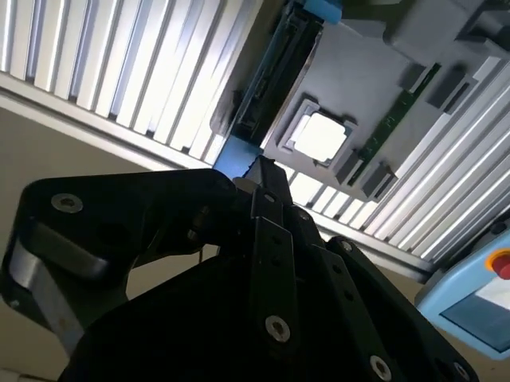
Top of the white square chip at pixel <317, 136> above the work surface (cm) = 2.0
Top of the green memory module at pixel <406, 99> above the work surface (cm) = 2.2
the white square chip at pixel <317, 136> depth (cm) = 31.0
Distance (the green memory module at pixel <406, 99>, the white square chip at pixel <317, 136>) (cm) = 8.8
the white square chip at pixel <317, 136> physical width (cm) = 4.9
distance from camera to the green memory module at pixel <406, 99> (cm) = 29.3
